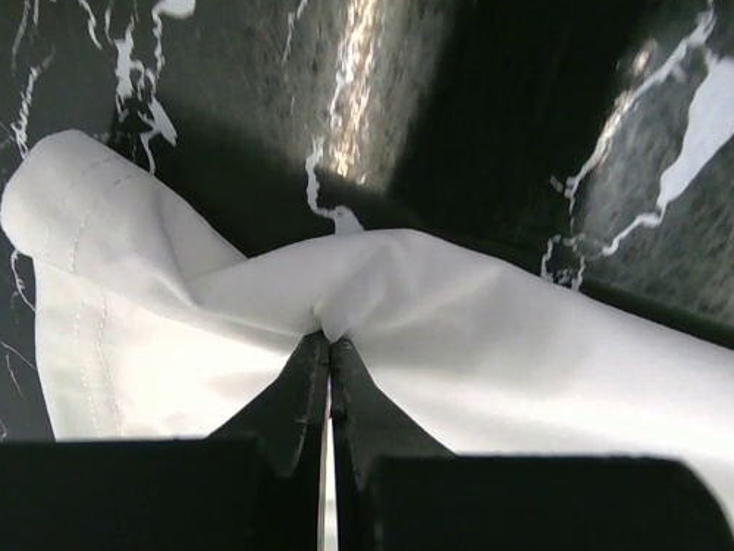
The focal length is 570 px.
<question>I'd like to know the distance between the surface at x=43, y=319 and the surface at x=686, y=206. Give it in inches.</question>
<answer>6.5</answer>
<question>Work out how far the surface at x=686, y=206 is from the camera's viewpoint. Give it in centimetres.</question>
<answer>10.7</answer>
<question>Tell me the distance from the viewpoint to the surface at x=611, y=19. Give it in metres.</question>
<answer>0.092</answer>
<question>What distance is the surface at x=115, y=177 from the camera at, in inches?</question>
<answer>5.0</answer>
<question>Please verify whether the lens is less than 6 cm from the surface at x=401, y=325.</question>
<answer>No</answer>
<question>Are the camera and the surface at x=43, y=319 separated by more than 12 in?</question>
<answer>No</answer>
